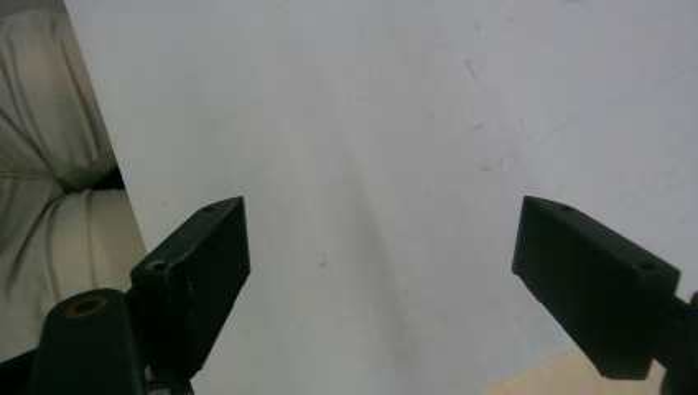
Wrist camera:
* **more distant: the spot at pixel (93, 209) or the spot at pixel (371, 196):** the spot at pixel (93, 209)
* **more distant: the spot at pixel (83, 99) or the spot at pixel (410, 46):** the spot at pixel (83, 99)
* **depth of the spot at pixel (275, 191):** 223 mm
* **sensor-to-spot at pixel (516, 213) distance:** 217 mm
